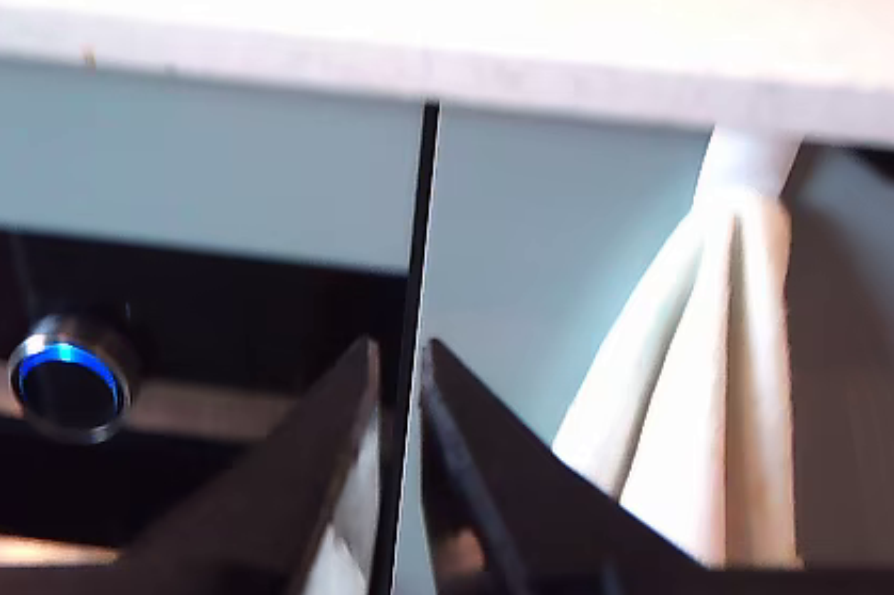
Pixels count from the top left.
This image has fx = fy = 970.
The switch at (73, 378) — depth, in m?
0.402 metres
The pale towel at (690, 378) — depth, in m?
0.328 metres
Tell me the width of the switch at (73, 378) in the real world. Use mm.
52 millimetres
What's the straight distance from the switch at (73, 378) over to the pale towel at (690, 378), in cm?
24.3 centimetres
